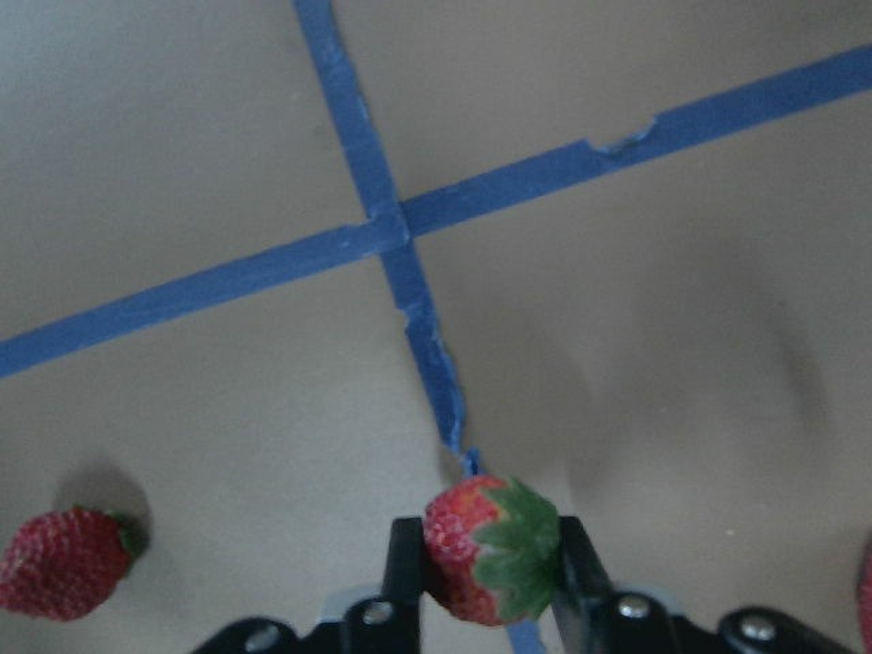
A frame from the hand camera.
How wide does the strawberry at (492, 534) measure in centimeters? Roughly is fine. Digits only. 3
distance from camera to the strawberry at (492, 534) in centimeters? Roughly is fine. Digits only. 13
